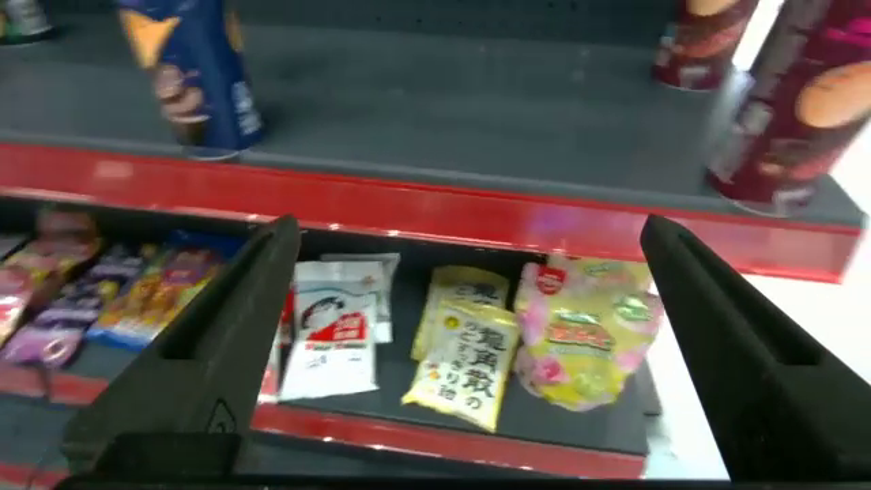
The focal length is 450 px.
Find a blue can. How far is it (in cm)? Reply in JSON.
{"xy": [183, 31], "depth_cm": 25.8}
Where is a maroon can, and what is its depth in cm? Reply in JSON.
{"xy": [705, 31], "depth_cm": 38.4}
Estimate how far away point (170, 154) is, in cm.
32.3
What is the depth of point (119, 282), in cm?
76.8
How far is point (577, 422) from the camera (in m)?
0.62
